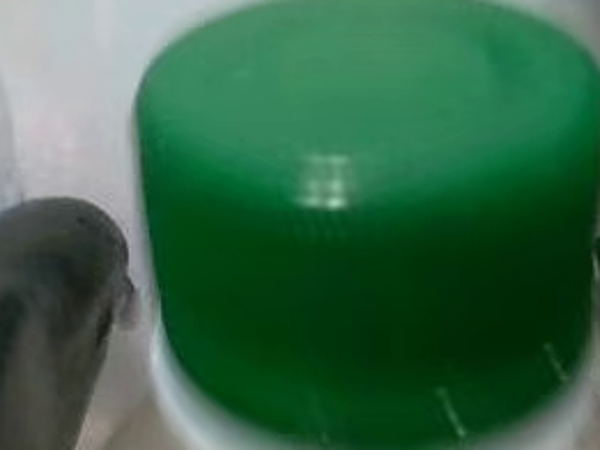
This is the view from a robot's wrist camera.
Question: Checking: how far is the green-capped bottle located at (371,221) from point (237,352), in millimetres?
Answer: 14

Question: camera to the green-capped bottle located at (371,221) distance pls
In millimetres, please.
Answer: 58

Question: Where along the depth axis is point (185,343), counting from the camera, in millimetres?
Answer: 68

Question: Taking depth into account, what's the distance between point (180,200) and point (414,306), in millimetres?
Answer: 17

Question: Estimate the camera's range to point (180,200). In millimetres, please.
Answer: 63

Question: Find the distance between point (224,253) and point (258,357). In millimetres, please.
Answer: 8

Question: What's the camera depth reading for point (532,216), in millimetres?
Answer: 62

